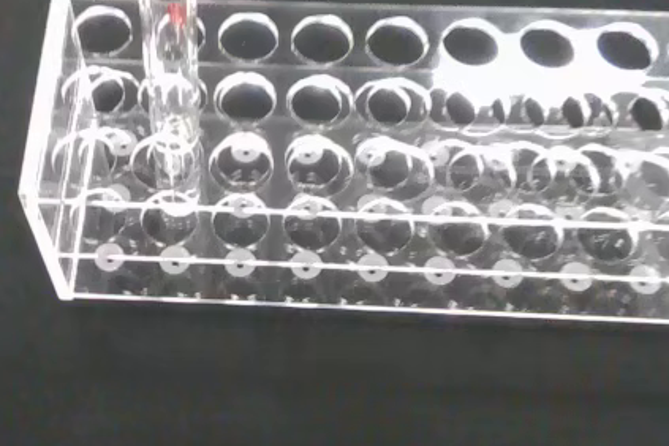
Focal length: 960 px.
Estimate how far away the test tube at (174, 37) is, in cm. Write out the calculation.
True size ≈ 1.6 cm
Edge pixels: (142, 38), (196, 37)
Size in pixels = √((196 − 142)² + (38 − 37)²) = 54 px
Depth = focal length × true size ÷ size in pixels = 960 × 1.6 ÷ 54 = 28.4 cm
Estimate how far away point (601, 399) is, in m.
0.33
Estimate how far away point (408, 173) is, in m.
0.33
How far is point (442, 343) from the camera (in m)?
0.34
